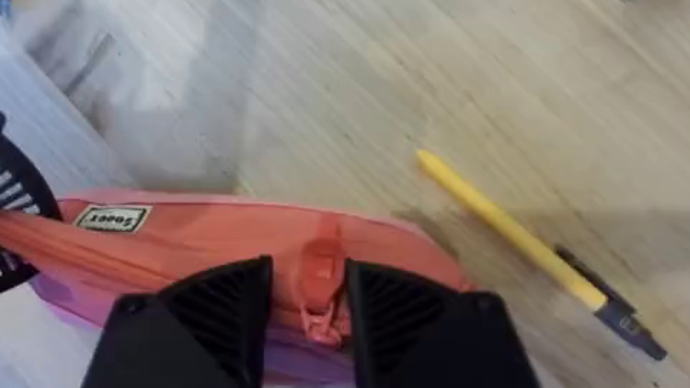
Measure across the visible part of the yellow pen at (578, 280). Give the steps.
Physical size ~ 14.8 cm
Opposite edges: (424, 150), (666, 354)
Apparent size = sqrt((666 - 424)**2 + (354 - 150)**2) = 317 px
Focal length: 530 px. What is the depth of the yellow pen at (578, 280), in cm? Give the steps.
Depth = focal length * physical size / apparent size = 530 * 14.8 / 317 = 24.7 cm
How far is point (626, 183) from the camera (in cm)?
25.3
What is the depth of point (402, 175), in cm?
27.5
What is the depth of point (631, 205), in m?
0.252
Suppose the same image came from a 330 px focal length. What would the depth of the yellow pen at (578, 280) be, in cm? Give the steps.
Depth = focal length * physical size / apparent size = 330 * 14.8 / 317 = 15.4 cm
